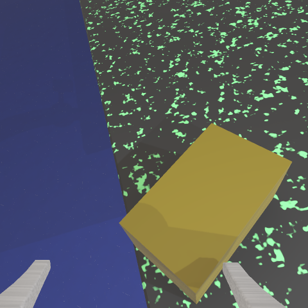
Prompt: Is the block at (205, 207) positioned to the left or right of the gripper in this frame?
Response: right

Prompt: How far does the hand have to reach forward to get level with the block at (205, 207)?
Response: 2.8 cm

